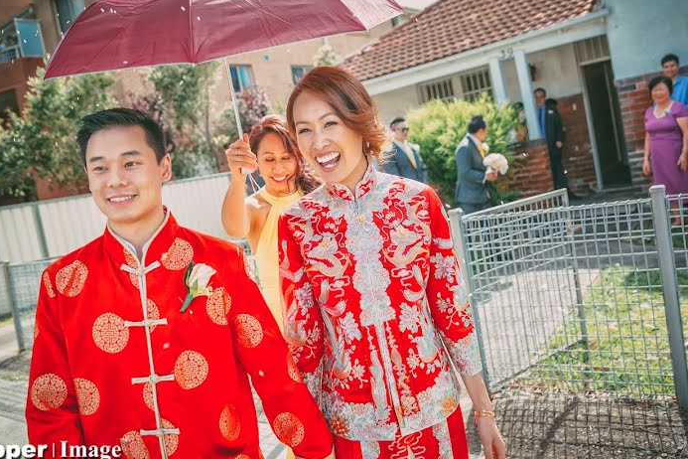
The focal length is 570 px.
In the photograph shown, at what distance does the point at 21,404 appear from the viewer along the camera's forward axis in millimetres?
5584

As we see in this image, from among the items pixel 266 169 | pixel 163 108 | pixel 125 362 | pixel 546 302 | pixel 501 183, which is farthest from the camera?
pixel 163 108

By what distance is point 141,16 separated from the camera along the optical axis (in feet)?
6.91

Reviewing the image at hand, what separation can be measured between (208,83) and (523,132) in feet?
36.6

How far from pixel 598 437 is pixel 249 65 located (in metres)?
21.6

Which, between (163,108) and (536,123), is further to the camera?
(163,108)

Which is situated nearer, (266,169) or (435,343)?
(435,343)

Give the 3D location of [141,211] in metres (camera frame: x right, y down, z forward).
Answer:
(-0.63, -0.06, 1.76)

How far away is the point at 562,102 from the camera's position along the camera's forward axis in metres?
12.4

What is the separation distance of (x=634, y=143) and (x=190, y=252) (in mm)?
9770

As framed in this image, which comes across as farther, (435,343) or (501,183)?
(501,183)

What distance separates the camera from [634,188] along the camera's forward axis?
1050cm

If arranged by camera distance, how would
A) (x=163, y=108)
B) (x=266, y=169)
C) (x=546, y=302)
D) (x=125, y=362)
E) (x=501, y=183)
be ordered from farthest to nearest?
(x=163, y=108) > (x=501, y=183) > (x=546, y=302) > (x=266, y=169) > (x=125, y=362)

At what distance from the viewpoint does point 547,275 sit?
3.70 meters

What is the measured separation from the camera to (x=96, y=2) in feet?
7.25

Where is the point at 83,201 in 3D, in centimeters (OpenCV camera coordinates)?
(-564, -62, 1233)

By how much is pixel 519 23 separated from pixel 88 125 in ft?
37.3

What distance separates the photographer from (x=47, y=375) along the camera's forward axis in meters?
1.70

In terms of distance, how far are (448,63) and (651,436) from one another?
1046 centimetres

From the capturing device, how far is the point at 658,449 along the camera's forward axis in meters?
2.97

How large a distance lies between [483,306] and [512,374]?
515mm

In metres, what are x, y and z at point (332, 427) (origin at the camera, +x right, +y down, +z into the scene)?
(-0.04, 0.63, 1.84)

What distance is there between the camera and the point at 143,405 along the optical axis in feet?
5.57
